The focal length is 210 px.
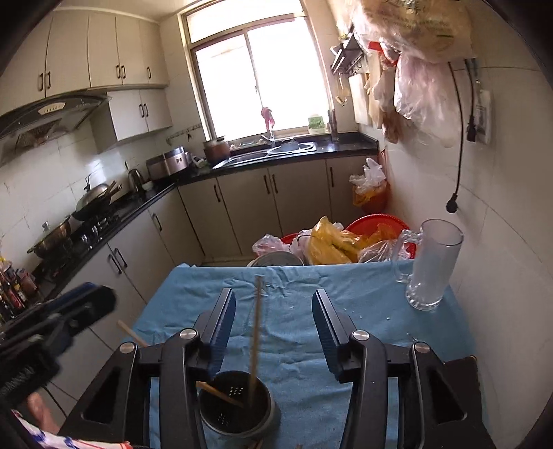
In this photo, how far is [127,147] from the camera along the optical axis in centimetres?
148.1

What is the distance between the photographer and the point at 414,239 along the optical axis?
29.3 centimetres

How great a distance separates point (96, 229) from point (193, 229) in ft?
2.762

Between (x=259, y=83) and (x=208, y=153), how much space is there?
785 mm

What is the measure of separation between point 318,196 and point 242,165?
0.529 m

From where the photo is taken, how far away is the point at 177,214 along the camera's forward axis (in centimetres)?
147.8

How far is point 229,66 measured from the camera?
143.1cm

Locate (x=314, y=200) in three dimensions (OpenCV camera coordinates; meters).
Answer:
(0.270, -0.251, 1.362)

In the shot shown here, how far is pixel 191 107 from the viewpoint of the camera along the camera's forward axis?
1.598 m

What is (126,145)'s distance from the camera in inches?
57.71

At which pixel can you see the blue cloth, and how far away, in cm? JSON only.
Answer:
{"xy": [297, 290], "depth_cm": 43.1}

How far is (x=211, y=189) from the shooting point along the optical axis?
1.442 meters

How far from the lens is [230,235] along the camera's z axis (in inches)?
65.00

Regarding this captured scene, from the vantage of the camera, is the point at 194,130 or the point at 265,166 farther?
the point at 194,130

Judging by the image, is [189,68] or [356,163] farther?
[189,68]

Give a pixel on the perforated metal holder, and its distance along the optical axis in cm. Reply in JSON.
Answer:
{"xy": [238, 404], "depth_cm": 18.6}

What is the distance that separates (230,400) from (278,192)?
129.2 cm

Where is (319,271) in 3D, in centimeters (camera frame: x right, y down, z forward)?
(10.4, 7.4, 46.1)

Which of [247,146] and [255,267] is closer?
[255,267]
